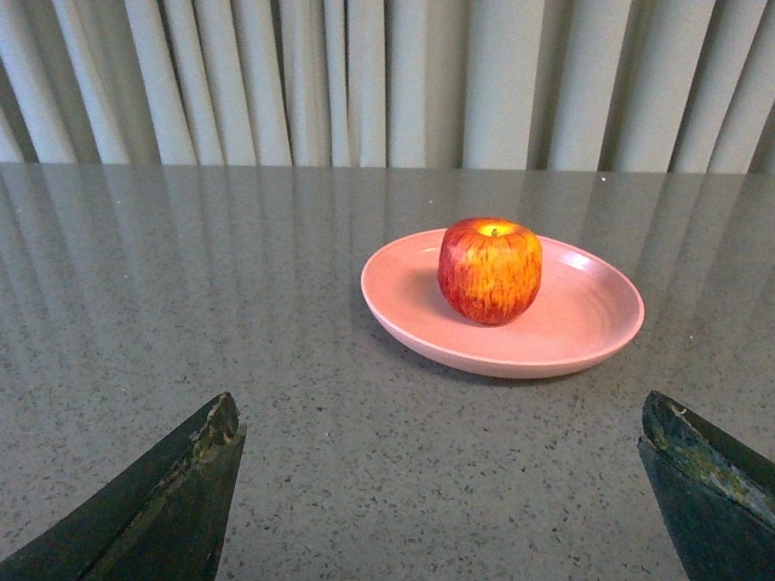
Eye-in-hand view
How many centimetres is the apple from the camera along each axis? The axes are x right, y down, z forward; give signed x, y, z.
[6.4, -1.7, 30.0]

